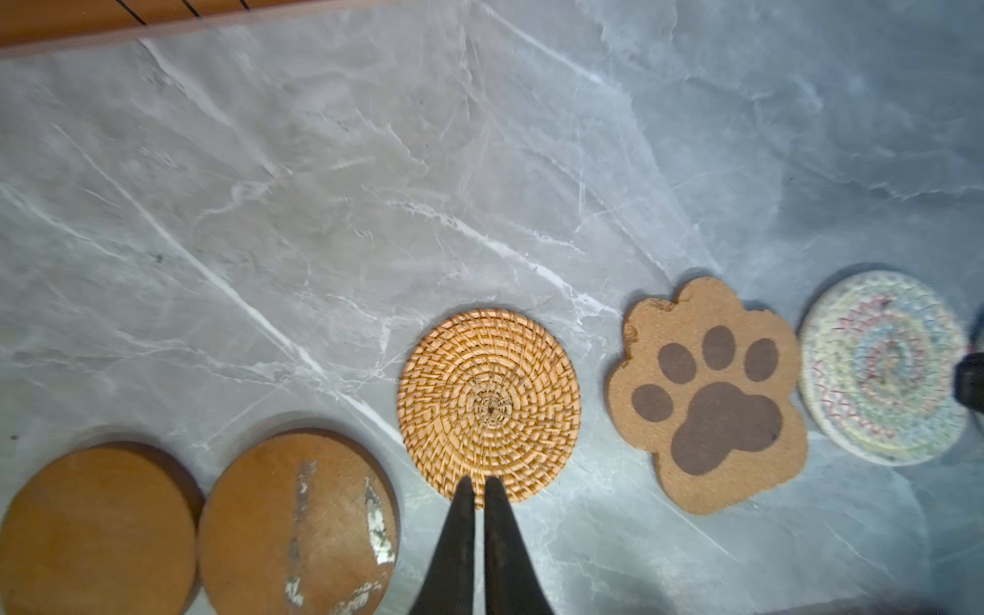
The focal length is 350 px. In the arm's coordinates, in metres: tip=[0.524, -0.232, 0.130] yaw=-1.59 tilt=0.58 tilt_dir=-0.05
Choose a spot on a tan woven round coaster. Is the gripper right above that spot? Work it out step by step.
Tan woven round coaster: pixel (490, 393)
Spot straight below the gripper: (473, 417)
Offset right in the picture ≈ 0.010 m
Offset up in the picture ≈ 0.012 m
Picture right, in the arm's axes = (cos(yaw), sin(yaw)) = (cos(-1.59), sin(-1.59)) = (-0.019, -1.000)
Picture up, in the arm's axes = (-sin(yaw), cos(yaw)) = (1.000, -0.019)
Move = offset right * picture right + offset up * picture up = 0.010 * (-0.019, -1.000) + 0.012 * (1.000, -0.019) = (0.012, -0.010) m
Target = tip + move = (0.524, -0.232) + (0.012, -0.010) = (0.536, -0.242) m
Length of the move = sqrt(0.012^2 + (-0.010)^2) = 0.016 m
Lined up (within 0.02 m)? 0.016 < 0.02, so yes
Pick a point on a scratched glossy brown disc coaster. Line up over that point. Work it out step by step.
Scratched glossy brown disc coaster: pixel (299, 517)
Spot straight below the gripper: (473, 417)
Offset right in the picture ≈ -0.097 m
Offset up in the picture ≈ -0.049 m
Picture right, in the arm's axes = (cos(yaw), sin(yaw)) = (cos(-1.59), sin(-1.59)) = (-0.019, -1.000)
Picture up, in the arm's axes = (-sin(yaw), cos(yaw)) = (1.000, -0.019)
Move = offset right * picture right + offset up * picture up = -0.097 * (-0.019, -1.000) + (-0.049) * (1.000, -0.019) = (-0.047, 0.098) m
Target = tip + move = (0.524, -0.232) + (-0.047, 0.098) = (0.477, -0.134) m
Length of the move = sqrt((-0.047)^2 + 0.098^2) = 0.109 m
Already lined up (within 0.02 m)? 0.109 >= 0.02, so no
